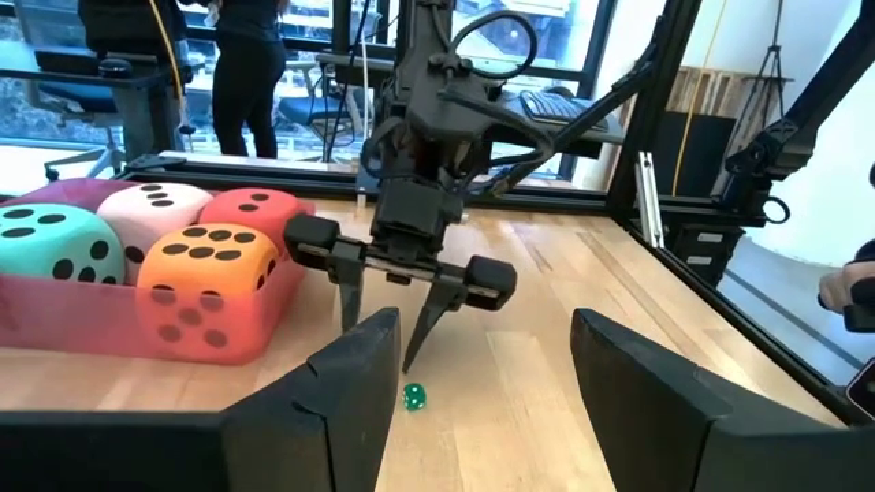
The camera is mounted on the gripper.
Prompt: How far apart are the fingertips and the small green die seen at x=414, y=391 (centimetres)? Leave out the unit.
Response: 24.0

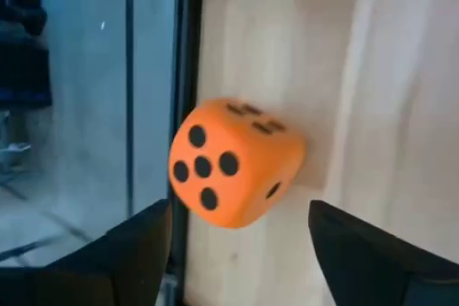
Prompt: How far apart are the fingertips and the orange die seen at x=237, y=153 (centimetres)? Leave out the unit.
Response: 9.5

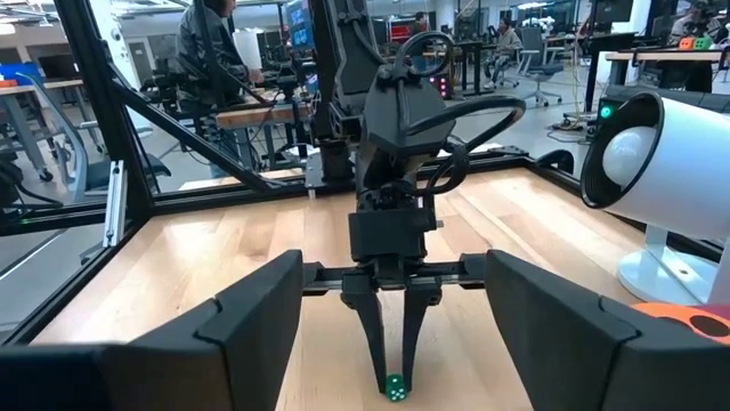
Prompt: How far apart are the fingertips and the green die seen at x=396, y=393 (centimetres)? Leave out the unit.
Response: 21.1

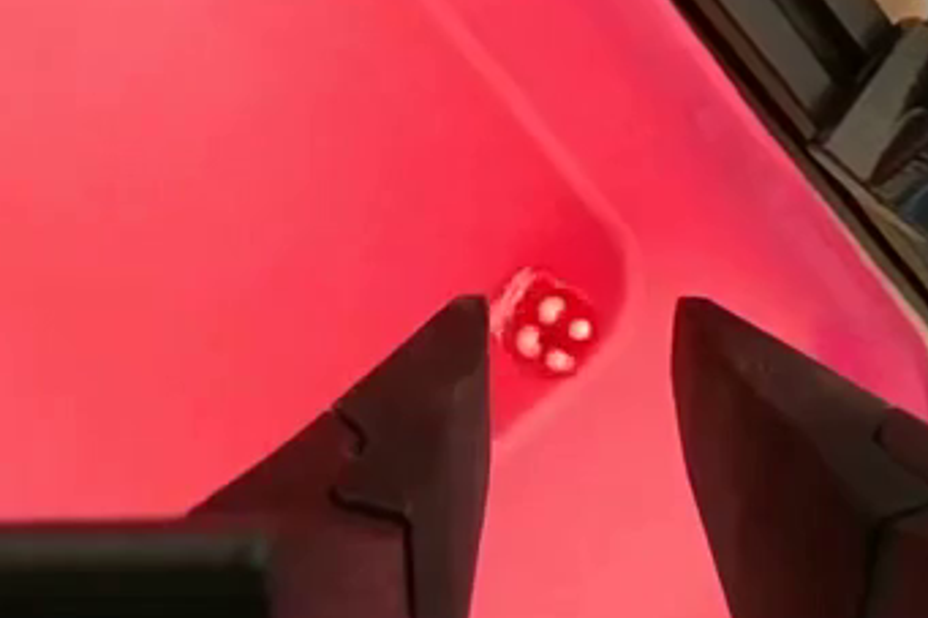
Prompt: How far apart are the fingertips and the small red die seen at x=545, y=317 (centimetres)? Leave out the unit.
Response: 4.0

